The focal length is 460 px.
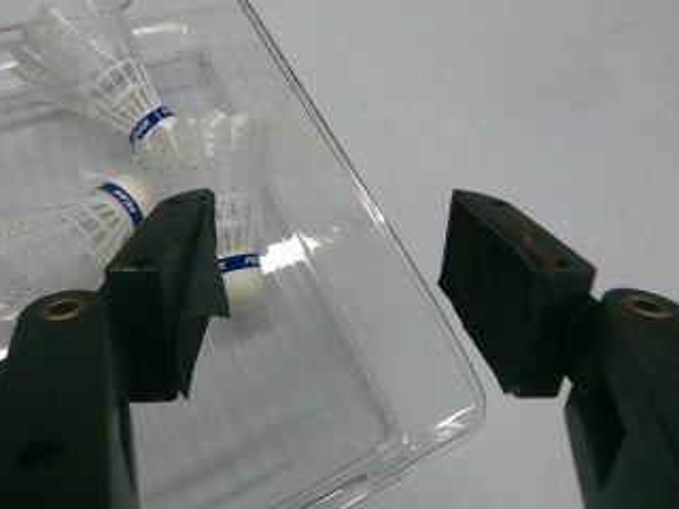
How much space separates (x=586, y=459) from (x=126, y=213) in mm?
182

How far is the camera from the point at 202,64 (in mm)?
274

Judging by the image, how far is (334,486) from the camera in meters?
0.187

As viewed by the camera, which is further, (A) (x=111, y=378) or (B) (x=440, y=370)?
(B) (x=440, y=370)

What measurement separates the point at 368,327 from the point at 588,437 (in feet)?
0.492

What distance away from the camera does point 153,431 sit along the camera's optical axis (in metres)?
0.182

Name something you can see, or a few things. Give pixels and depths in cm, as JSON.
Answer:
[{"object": "tray", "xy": [304, 414], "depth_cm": 19.8}]

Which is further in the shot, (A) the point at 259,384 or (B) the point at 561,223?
(B) the point at 561,223

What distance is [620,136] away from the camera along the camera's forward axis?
0.317m

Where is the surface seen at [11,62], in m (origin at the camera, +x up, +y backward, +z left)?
(0.109, -0.248, 0.186)

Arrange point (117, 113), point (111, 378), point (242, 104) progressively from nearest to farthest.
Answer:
point (111, 378) → point (117, 113) → point (242, 104)

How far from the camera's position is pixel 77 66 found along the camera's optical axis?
19.7 cm

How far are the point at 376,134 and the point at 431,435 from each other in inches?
6.60

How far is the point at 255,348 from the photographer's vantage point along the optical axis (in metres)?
0.206

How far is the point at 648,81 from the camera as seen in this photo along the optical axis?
0.348 m

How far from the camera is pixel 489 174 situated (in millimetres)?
279

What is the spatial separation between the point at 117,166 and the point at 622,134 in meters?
0.317

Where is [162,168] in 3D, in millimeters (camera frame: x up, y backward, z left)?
(35, -185, 73)
